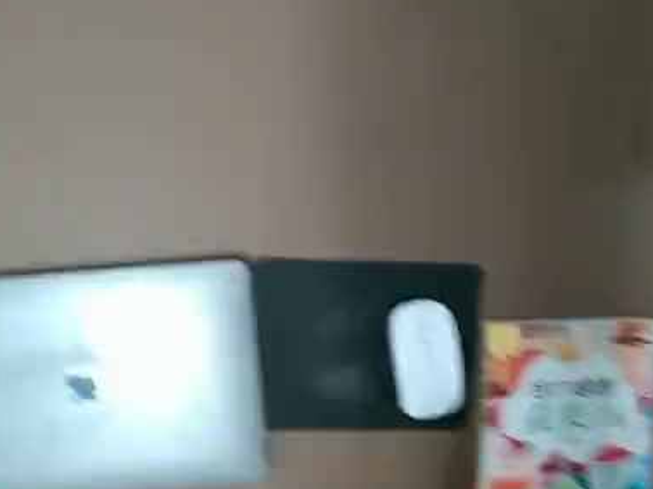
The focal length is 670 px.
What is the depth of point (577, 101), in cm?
57.8
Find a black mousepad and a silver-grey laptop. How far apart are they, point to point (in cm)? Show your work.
Black mousepad: pixel (323, 311), depth ≈ 60.2 cm
Silver-grey laptop: pixel (107, 381), depth ≈ 58.9 cm
Difference across the image ≈ 19.9 cm
Depth difference = 60.2 - 58.9 = 1.3 cm
Total distance = √(difference across the image² + depth difference²) = √(19.9² + 1.3²) = 19.9 cm
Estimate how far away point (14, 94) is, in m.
0.526
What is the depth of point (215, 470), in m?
0.626
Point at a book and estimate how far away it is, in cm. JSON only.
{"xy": [572, 386], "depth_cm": 63.7}
